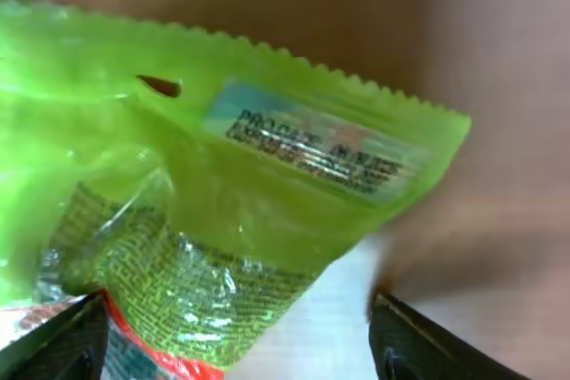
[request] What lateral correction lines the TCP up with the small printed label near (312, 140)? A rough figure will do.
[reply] About 16 millimeters to the right, I think.
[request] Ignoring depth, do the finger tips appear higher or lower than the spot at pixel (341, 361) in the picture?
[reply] In the picture, the finger tips appear higher than the spot at pixel (341, 361).
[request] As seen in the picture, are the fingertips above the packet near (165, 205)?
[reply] No.
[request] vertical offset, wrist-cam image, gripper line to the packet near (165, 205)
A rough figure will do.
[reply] Roughly 31 millimeters up.
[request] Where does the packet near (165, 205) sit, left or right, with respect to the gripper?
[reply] I'm going with left.
